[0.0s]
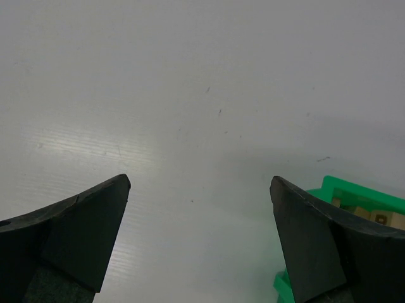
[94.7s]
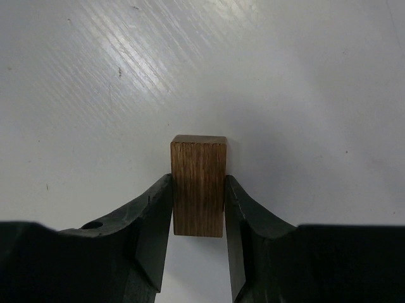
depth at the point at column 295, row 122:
136 millimetres.
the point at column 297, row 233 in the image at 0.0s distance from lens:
104 millimetres.
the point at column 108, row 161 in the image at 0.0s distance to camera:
317 millimetres.
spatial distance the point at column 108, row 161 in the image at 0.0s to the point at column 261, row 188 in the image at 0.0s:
197 millimetres.
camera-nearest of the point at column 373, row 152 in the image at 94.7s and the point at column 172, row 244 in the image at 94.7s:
The point at column 373, row 152 in the image at 94.7s.
